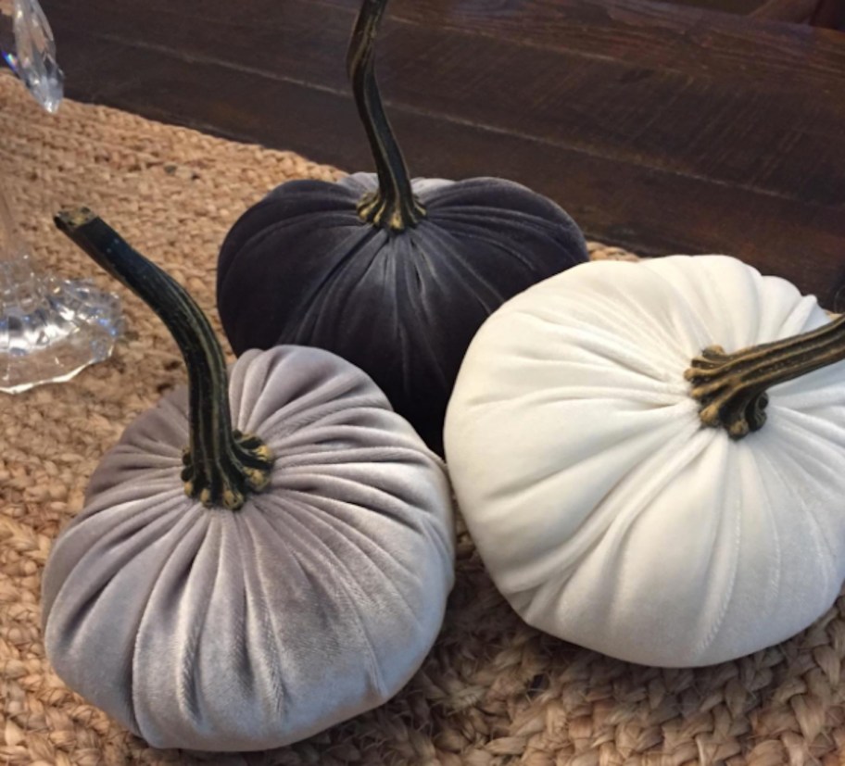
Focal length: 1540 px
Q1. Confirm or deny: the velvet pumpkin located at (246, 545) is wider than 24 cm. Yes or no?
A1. No.

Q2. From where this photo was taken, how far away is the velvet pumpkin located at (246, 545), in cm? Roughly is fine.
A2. 52 cm, roughly.

